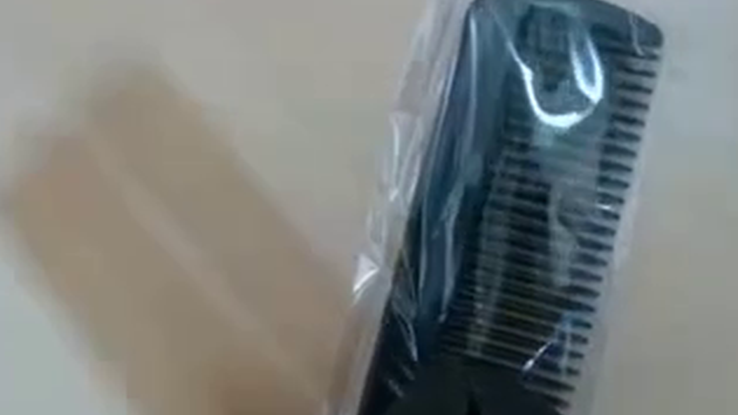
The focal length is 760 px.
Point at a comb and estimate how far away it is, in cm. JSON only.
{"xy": [537, 132], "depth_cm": 9.7}
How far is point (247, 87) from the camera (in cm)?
10.2
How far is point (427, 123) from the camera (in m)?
0.099
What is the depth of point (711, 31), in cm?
9.7
